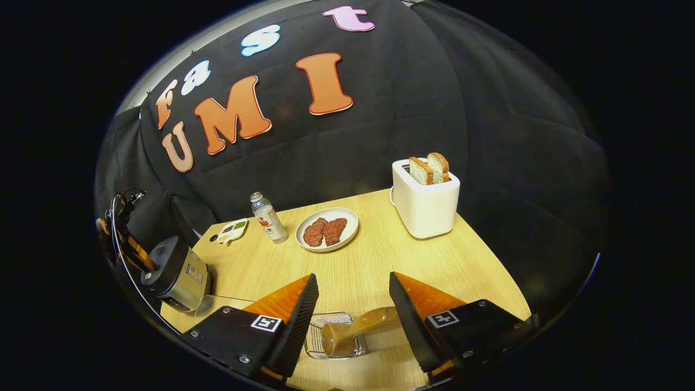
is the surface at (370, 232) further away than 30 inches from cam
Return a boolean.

False

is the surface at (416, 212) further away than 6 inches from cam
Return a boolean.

True

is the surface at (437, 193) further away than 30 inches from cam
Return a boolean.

False

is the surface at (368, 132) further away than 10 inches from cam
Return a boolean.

True

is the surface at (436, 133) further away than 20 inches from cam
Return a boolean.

True

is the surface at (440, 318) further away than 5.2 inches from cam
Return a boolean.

False

